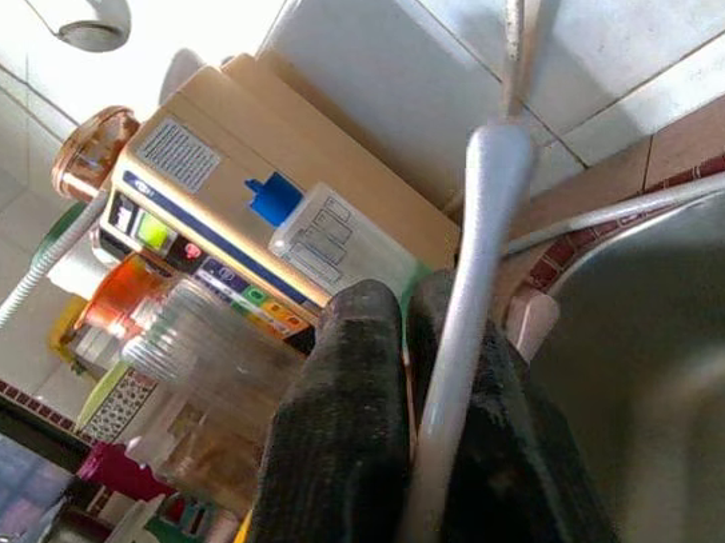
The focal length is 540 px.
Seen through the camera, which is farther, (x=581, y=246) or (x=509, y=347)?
(x=581, y=246)

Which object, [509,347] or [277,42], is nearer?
[509,347]

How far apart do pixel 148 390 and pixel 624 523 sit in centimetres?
40.2

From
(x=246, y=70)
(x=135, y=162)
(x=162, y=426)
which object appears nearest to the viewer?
(x=135, y=162)

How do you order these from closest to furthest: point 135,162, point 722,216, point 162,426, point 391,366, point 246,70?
point 391,366, point 722,216, point 135,162, point 246,70, point 162,426

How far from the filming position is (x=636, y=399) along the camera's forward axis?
399 mm

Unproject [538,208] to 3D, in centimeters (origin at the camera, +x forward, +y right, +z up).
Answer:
(45.5, 15.0, 5.3)

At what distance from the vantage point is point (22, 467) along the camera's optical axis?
2.851 feet

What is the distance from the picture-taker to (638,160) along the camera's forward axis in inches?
14.95

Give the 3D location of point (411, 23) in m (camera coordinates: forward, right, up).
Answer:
(0.401, 0.037, 0.187)

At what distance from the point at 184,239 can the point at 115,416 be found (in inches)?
7.45

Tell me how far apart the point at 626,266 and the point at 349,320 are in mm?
346

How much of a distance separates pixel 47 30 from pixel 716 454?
29.53 inches

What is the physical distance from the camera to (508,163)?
0.065 metres

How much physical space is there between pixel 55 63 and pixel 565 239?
611mm

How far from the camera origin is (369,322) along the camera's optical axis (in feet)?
0.244

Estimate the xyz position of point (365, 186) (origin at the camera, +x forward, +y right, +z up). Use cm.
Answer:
(45.3, 0.2, 7.2)

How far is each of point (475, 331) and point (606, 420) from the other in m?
0.382

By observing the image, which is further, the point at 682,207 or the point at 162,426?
the point at 162,426

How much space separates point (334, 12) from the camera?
0.422m

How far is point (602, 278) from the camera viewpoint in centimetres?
37.9

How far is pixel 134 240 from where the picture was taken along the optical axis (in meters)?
0.467

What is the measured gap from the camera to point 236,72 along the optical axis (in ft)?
1.390
